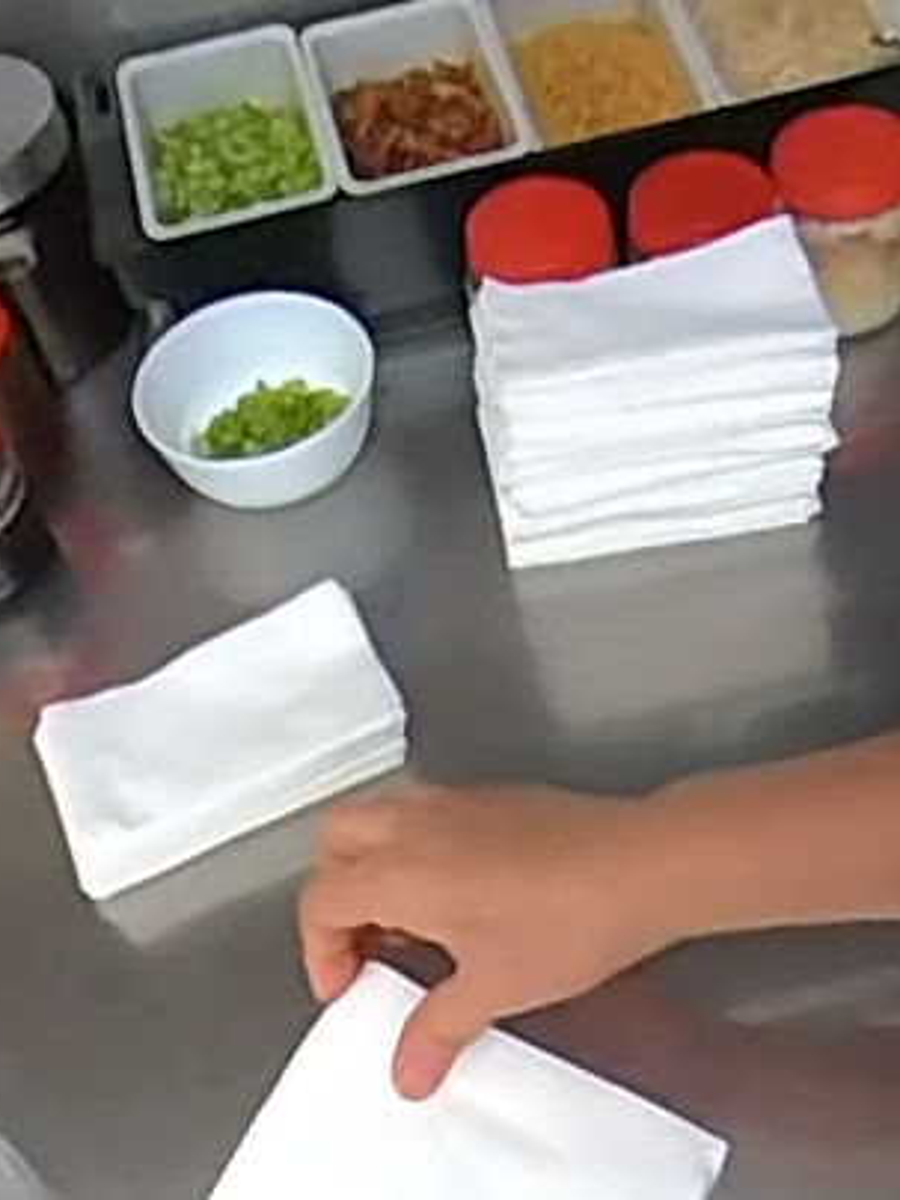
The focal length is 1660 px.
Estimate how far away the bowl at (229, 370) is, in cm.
75.2
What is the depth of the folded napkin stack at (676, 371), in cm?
68.2
